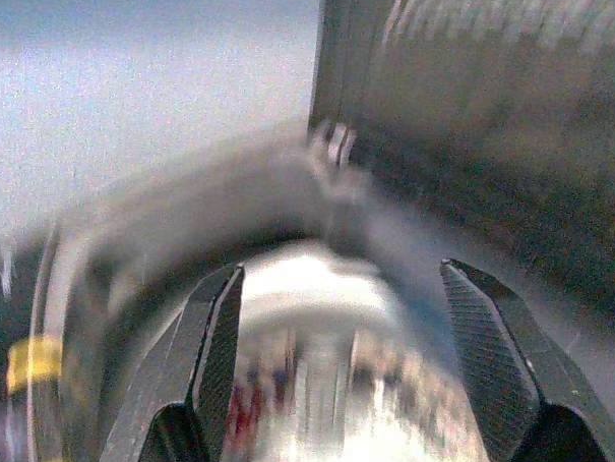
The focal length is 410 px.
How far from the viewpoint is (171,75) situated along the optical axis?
1.520 ft

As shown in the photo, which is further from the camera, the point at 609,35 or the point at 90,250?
the point at 90,250

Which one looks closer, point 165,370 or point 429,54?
point 165,370

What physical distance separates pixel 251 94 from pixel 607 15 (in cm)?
39.0

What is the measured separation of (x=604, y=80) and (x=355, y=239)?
0.229 meters

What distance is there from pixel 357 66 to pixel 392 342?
287mm

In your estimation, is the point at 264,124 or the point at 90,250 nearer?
the point at 90,250

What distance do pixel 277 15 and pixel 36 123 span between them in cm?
29.6

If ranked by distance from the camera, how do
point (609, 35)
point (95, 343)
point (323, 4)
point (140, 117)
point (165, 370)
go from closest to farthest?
point (165, 370) < point (609, 35) < point (95, 343) < point (323, 4) < point (140, 117)

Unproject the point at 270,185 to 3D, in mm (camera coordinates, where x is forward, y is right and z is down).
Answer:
(398, -35, -44)

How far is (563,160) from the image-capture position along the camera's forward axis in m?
0.269

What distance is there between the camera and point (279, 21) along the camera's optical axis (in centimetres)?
50.2

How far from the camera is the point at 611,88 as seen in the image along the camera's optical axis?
0.758 ft

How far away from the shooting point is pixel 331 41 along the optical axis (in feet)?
1.251

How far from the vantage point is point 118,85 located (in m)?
0.438

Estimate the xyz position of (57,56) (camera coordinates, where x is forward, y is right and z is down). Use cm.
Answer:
(39.6, -24.5, -17.1)

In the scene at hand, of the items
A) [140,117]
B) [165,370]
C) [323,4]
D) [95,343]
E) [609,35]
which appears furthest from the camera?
[140,117]

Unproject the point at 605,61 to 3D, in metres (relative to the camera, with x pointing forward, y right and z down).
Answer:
(0.228, 0.165, -0.094)

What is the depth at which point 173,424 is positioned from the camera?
0.068m

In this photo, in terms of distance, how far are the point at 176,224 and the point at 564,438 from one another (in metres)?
0.349

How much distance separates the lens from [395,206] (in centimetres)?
36.0

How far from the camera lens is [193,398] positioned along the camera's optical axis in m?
0.069

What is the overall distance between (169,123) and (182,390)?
18.44 inches
